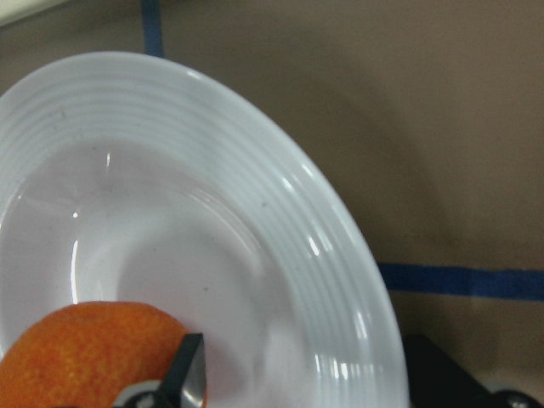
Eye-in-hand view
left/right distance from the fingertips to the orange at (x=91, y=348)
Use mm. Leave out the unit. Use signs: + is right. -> -71
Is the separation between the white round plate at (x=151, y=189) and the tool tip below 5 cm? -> No.
